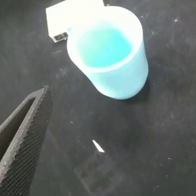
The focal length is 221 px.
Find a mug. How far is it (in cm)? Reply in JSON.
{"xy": [110, 50], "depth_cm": 27.3}
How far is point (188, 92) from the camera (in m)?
0.277
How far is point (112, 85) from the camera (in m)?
0.244
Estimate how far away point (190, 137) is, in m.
0.258
